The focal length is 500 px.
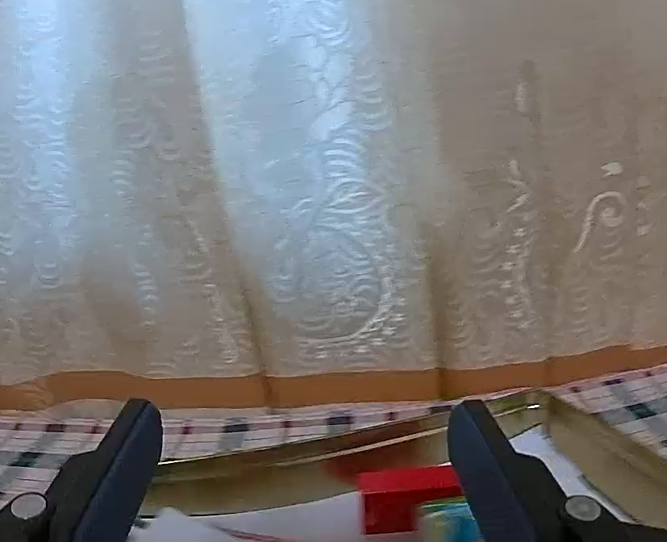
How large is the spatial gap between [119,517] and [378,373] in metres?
0.345

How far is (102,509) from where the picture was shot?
0.237ft

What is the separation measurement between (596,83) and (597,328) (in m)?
0.214

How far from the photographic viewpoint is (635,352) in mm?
414

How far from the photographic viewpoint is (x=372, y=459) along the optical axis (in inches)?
11.16

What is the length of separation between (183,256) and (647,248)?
0.402m

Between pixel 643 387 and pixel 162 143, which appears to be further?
pixel 643 387

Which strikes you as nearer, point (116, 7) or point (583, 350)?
point (116, 7)

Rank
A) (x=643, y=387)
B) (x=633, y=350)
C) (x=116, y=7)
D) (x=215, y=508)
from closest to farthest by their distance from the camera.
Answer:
(x=215, y=508)
(x=116, y=7)
(x=643, y=387)
(x=633, y=350)

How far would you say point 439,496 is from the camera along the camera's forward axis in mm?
239

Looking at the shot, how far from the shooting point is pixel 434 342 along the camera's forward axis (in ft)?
1.346

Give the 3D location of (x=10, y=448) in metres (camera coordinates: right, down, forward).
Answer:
(-0.279, 0.155, 0.344)

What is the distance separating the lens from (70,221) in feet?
1.343

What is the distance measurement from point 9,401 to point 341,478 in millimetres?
347

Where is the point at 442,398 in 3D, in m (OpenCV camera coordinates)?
(0.097, 0.111, 0.421)

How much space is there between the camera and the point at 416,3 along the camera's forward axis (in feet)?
1.155

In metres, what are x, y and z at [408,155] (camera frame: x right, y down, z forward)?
(0.059, -0.089, 0.374)

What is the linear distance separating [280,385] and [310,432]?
0.189 feet

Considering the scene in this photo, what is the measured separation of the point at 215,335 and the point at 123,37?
255 millimetres

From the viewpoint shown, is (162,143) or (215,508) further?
(162,143)

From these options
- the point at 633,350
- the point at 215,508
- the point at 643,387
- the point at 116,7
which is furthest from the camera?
the point at 633,350

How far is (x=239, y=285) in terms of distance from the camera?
395mm

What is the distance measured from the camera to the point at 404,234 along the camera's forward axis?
379 mm
